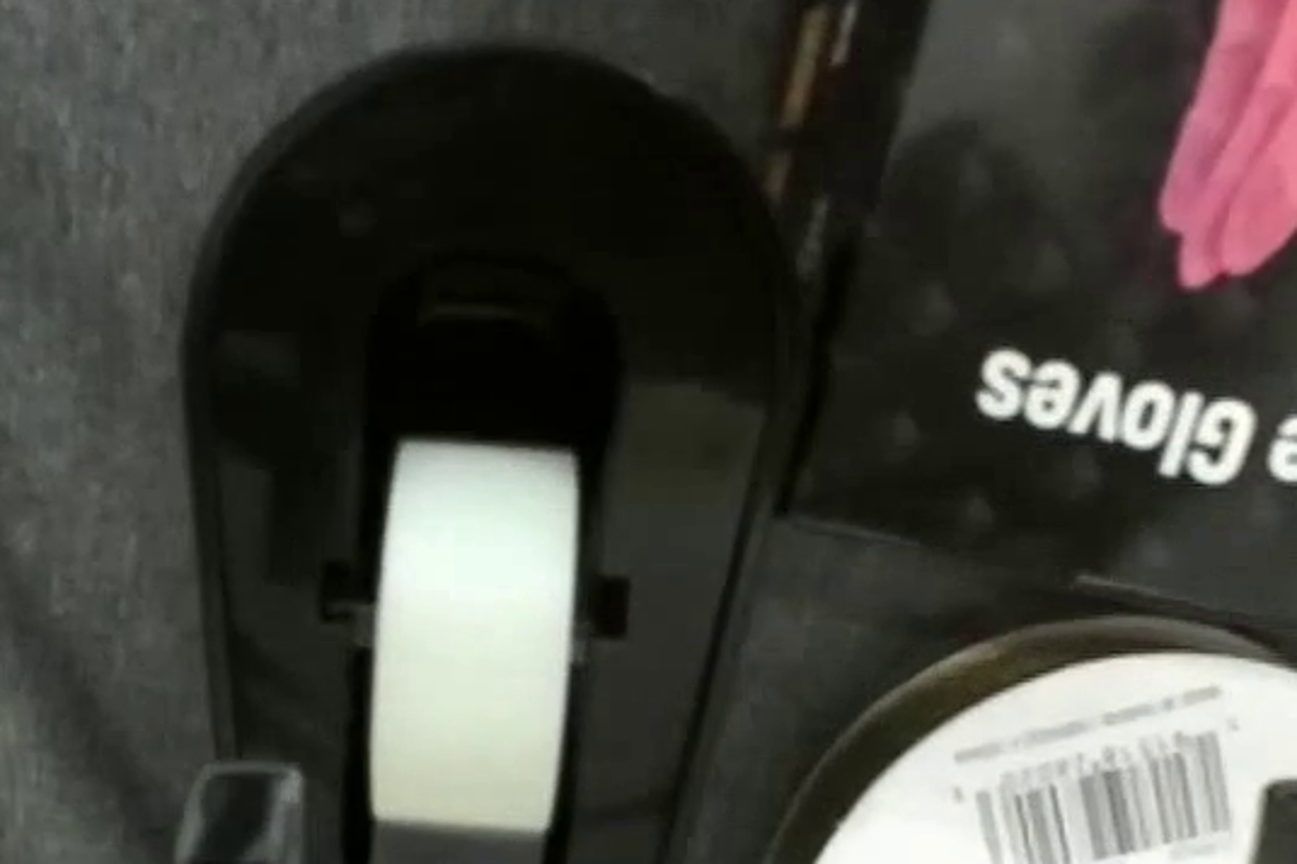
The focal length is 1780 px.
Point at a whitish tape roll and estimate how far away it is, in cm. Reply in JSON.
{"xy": [482, 531], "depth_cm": 17.9}
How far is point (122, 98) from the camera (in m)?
0.23
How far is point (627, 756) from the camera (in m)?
0.20
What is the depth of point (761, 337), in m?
0.17
